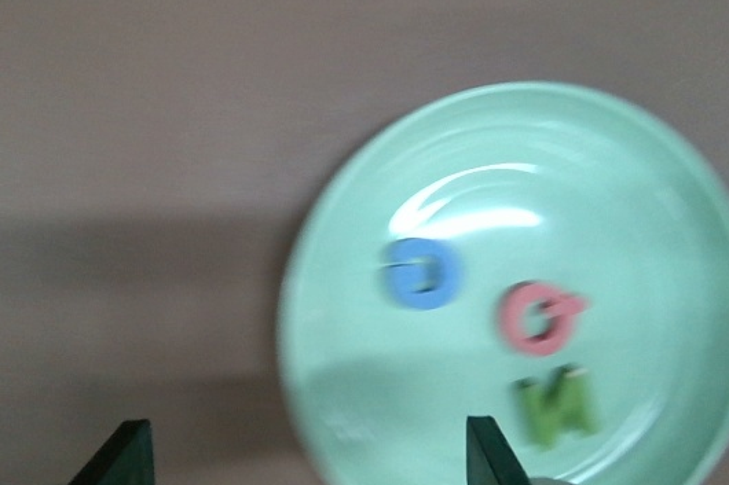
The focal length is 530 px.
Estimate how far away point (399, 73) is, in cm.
22.9
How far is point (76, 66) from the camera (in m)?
0.22
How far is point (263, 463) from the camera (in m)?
0.23
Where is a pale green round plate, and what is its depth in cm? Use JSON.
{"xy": [644, 258], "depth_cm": 23.2}
